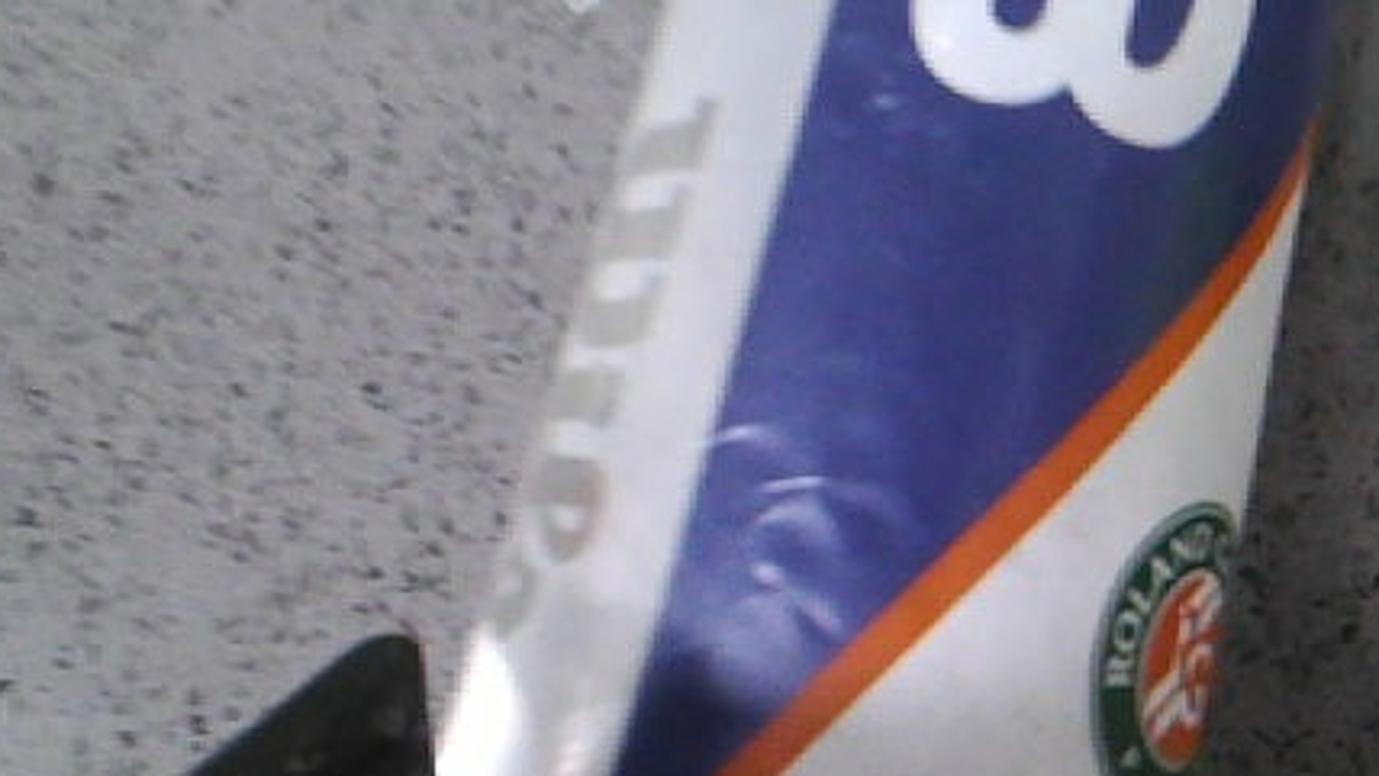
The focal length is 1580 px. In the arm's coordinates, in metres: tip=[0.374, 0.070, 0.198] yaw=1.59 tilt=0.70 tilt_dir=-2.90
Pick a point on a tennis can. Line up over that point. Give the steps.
Tennis can: pixel (935, 400)
Where the gripper would land: (998, 742)
Offset right in the image ≈ -0.003 m
Offset up in the image ≈ 0.027 m
Image right, in the arm's axes = (cos(yaw), sin(yaw)) = (cos(1.59), sin(1.59)) = (-0.019, 1.000)
Image up, in the arm's axes = (-sin(yaw), cos(yaw)) = (-1.000, -0.019)
Move = offset right × image right + offset up × image up = -0.003 × (-0.019, 1.000) + 0.027 × (-1.000, -0.019) = (-0.027, -0.004) m
Target = tip + move = (0.374, 0.070) + (-0.027, -0.004) = (0.347, 0.066) m
Distance to move = √((-0.027)² + (-0.004)²) = 0.027 m
Lined up already (within 0.02 m)? 0.027 ≥ 0.02, so no
